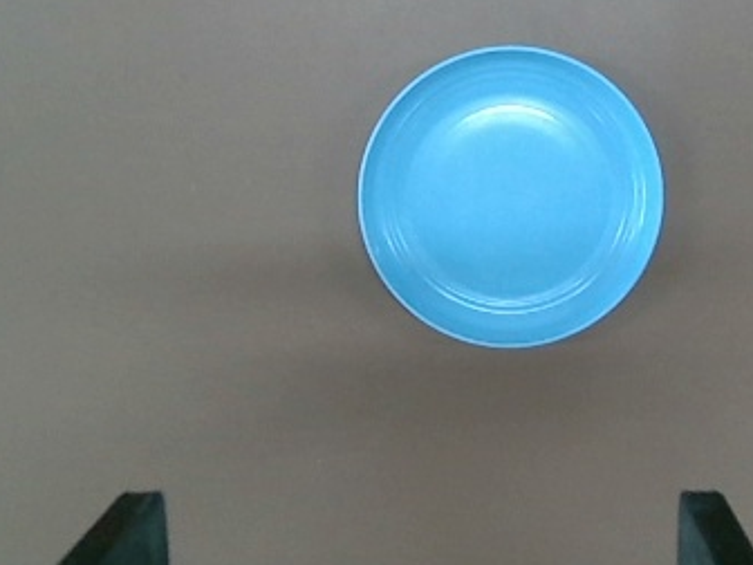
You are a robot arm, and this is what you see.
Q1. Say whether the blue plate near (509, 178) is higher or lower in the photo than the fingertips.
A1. higher

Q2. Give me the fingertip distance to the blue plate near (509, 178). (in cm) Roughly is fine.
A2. 42

